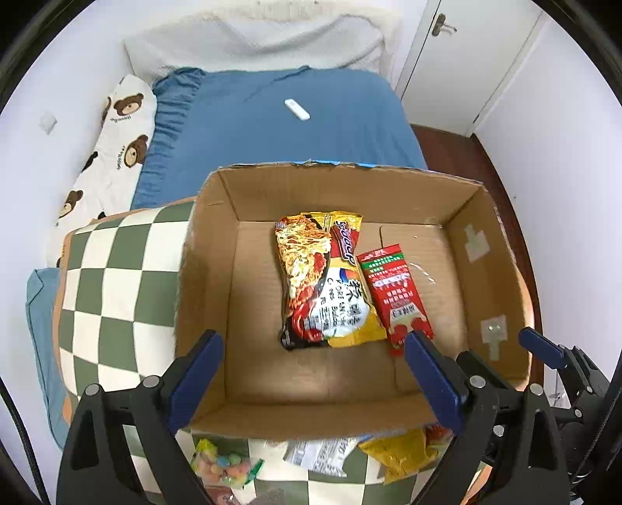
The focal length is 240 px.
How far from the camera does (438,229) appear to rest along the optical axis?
1.082 feet

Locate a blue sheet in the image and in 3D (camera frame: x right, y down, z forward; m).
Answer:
(271, 128), at (-0.157, -0.523, 0.826)

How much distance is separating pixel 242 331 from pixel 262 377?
0.059 m

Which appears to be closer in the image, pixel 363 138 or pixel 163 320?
pixel 163 320

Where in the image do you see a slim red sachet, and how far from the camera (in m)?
(393, 291), 0.280 m

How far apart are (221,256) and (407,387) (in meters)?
0.267

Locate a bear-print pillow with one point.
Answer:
(116,143)

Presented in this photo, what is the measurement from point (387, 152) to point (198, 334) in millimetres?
884

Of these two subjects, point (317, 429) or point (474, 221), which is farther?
point (474, 221)

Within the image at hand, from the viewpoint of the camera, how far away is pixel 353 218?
0.300 meters

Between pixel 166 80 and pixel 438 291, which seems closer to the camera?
pixel 438 291

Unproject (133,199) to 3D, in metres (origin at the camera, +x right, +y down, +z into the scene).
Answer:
(-0.658, -0.232, 0.684)

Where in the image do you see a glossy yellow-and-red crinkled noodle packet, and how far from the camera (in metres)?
[326, 280], 0.253 metres

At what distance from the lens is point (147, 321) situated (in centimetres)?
25.0

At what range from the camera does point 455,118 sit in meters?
1.427

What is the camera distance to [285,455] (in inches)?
8.80

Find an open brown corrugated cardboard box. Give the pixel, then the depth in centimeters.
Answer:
[218,272], 24.8 centimeters

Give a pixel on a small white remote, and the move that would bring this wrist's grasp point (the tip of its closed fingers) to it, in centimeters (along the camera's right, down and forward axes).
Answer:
[297, 110], offset (-6.2, -68.2, 73.9)

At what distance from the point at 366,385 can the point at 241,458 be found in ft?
0.616

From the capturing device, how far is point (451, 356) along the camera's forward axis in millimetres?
258

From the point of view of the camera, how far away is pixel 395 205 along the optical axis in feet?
0.956

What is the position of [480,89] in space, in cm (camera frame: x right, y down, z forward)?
(124.9, -128.3, 108.0)

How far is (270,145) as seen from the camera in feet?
2.619
